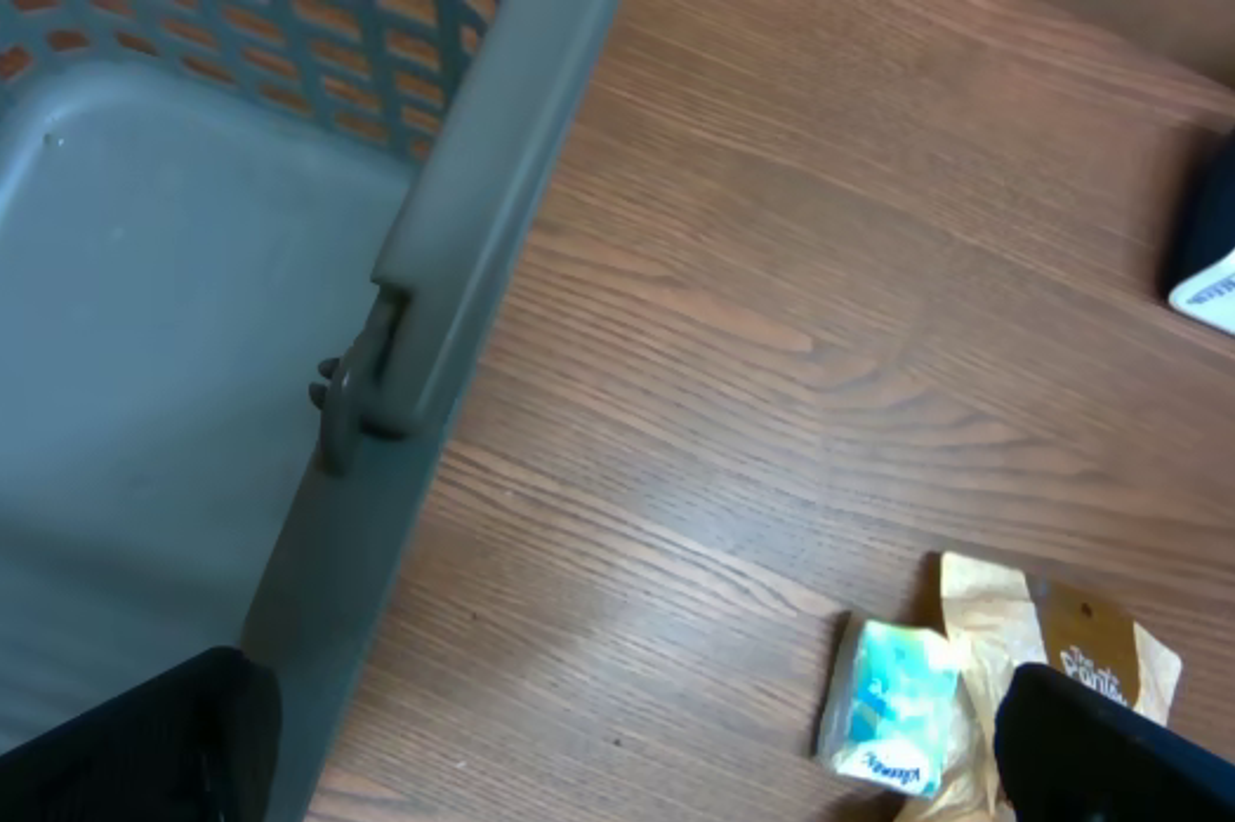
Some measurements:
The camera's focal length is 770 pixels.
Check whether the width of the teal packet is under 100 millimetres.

Yes.

